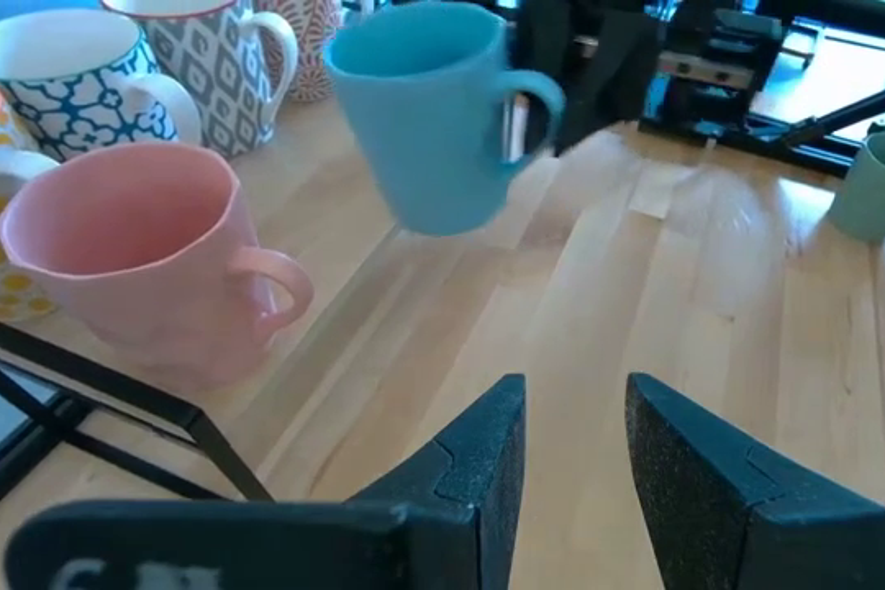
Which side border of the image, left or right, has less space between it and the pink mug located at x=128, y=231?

left

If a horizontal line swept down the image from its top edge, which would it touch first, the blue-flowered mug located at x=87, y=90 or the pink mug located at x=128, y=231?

the blue-flowered mug

